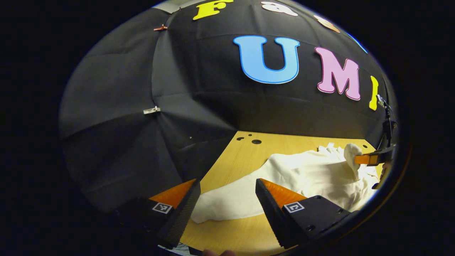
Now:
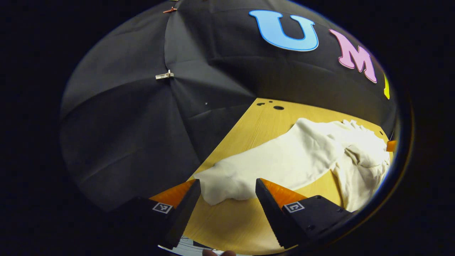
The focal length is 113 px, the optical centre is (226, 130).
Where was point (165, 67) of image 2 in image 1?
[152, 100]
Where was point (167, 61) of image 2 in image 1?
[154, 94]
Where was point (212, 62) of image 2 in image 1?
[195, 96]
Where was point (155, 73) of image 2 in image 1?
[143, 107]
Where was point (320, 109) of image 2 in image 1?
[299, 137]
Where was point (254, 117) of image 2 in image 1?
[233, 153]
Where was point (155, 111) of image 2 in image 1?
[144, 144]
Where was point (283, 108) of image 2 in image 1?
[260, 141]
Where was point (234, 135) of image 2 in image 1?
[213, 171]
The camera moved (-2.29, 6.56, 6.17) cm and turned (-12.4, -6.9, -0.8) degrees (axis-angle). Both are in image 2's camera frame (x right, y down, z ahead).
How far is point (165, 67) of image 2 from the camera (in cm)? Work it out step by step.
Match in image 1: (152, 100)
Lens distortion: too large to triangulate
Depth by eye ≈ 40.9 cm
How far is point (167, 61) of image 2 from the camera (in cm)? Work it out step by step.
Match in image 1: (154, 94)
Lens distortion: too large to triangulate
Depth by eye ≈ 40.4 cm
